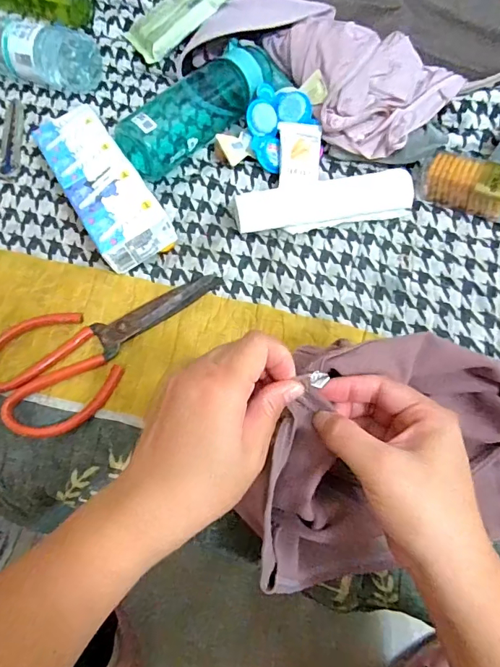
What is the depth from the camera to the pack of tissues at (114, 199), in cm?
47.3
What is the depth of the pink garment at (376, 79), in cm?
53.4
